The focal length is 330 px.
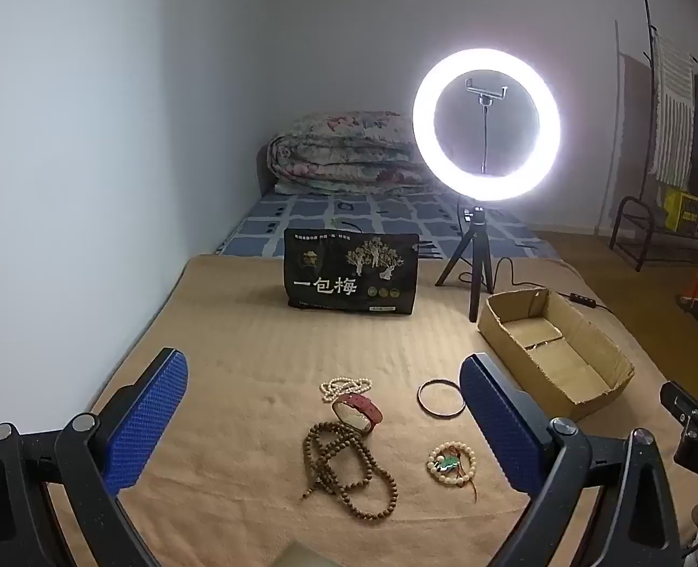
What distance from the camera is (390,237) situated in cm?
55.9

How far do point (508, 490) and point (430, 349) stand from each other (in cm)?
26.8

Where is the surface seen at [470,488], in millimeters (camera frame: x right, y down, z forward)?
(144, 237, 311)

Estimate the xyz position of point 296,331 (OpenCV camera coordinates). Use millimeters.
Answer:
(-88, 82, 558)

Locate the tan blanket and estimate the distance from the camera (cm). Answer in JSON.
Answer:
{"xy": [222, 351], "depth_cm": 50.0}

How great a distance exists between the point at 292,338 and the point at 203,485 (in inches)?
11.32

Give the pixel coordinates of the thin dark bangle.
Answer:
(438,398)

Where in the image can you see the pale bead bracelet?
(452, 461)

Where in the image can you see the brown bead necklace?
(347,464)

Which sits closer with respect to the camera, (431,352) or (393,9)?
(431,352)

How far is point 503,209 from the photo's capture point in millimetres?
1258

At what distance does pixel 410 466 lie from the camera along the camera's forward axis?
34.4 centimetres

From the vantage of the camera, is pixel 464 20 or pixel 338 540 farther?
pixel 464 20

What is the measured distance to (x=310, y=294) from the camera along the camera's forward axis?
23.76 inches

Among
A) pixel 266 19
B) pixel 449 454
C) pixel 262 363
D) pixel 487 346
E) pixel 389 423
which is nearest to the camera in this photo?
pixel 449 454

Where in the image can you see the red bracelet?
[357, 411]

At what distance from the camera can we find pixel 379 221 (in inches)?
41.63

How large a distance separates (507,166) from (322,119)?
918mm

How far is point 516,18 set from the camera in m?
1.226

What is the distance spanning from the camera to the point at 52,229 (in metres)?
0.298

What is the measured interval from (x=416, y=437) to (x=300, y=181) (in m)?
1.110

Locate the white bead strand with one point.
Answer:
(345, 387)

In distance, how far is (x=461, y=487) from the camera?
0.313 m
